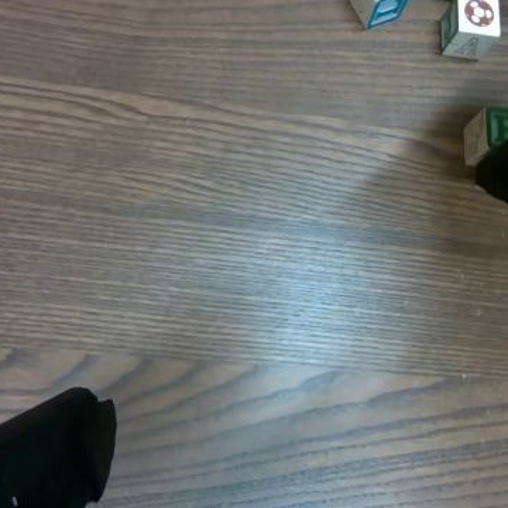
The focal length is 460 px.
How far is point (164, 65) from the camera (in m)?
0.294
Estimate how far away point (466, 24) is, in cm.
30.5
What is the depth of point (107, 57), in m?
0.289
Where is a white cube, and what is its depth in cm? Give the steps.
Pixel: (470, 21)
Edges: (440, 29), (500, 29)
Apparent span = 500 - 440 = 60 px
True span ~ 4.0 cm
Distance = focal length * true span / apparent span = 460 * 4.0 / 60 = 30.7 cm
